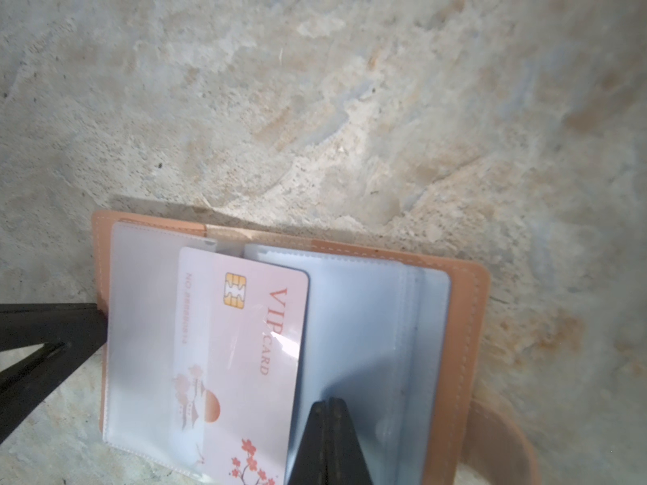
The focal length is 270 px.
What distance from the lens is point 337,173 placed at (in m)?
0.100

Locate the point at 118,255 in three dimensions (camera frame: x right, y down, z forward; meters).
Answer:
(-0.096, 0.006, 0.130)

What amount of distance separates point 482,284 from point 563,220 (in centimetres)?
2.8

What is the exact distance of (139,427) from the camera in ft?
0.406

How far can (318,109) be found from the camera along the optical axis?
0.336 feet

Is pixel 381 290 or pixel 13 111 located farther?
pixel 13 111

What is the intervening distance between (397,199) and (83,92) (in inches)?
6.12

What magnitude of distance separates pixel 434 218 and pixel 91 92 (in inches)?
6.46

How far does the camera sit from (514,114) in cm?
8.4

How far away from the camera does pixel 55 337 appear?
107 millimetres

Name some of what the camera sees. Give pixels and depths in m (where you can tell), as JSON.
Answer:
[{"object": "pink card", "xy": [248, 336], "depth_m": 0.104}, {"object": "clear sleeves", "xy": [365, 327]}]

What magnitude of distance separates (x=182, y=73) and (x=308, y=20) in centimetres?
5.6

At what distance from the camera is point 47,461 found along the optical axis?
15.1 centimetres

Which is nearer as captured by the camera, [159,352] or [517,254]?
[517,254]

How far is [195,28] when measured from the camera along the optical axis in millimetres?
118

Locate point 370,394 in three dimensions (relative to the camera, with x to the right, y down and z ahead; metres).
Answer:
(0.017, 0.050, 0.092)

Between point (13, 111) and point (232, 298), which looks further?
point (13, 111)

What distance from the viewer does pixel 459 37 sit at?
0.088 metres
